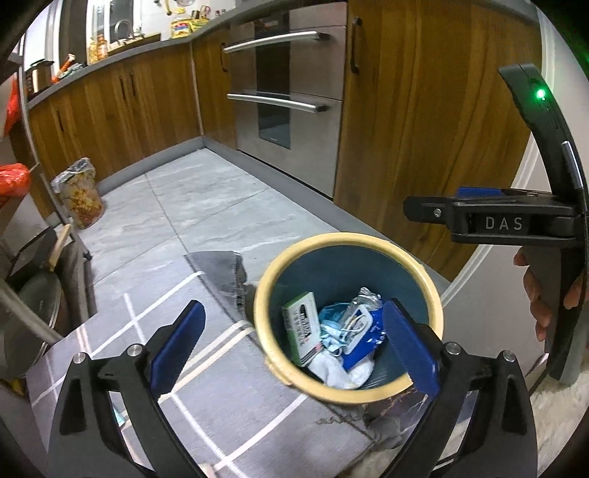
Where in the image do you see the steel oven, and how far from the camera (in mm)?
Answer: (287, 92), 599 mm
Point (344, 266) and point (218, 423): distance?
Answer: 320 mm
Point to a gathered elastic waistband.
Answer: not visible
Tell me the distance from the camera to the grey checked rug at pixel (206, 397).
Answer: 213 mm
